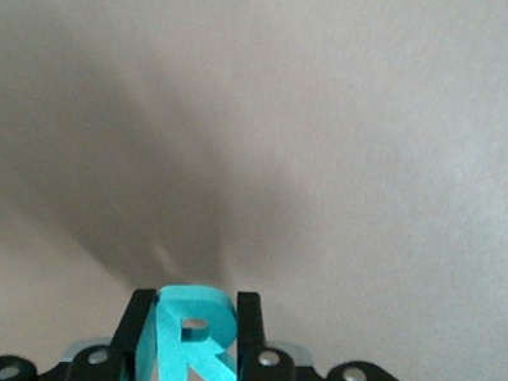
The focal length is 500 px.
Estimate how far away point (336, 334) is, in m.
0.176
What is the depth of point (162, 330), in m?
0.142
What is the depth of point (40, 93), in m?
0.167
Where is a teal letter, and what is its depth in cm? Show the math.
Pixel: (195, 314)
Opposite edges: (196, 286), (196, 372)
Size in the image = 372 - 286 = 86 px
Physical size: about 2.6 cm
Depth = focal length * physical size / size in the image = 500 * 2.6 / 86 = 15.1 cm
